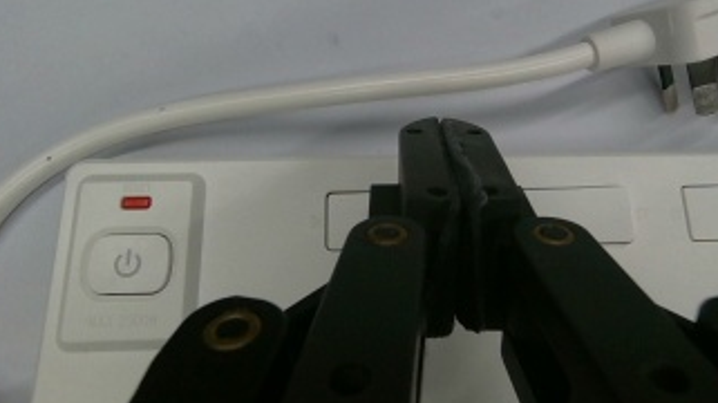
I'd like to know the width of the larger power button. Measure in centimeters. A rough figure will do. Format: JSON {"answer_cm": 2}
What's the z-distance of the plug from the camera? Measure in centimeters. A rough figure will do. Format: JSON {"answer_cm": 12}
